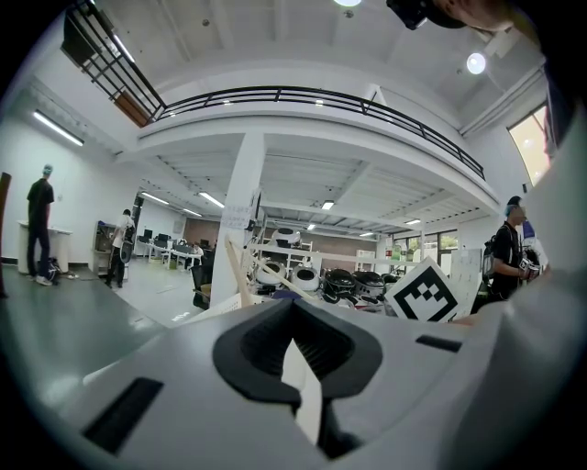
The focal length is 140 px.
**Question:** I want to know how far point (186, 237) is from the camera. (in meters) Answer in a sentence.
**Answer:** The distance between the camera and point (186, 237) comes out to 4.76 m.

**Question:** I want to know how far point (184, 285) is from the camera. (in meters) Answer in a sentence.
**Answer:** The distance between the camera and point (184, 285) comes out to 3.18 m.

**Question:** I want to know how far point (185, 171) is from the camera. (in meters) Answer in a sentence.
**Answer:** The distance between the camera and point (185, 171) comes out to 2.56 m.

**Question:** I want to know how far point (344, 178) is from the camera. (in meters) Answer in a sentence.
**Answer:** The distance between the camera and point (344, 178) comes out to 2.43 m.

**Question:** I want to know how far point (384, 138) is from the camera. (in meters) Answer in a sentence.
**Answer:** The distance between the camera and point (384, 138) comes out to 1.32 m.

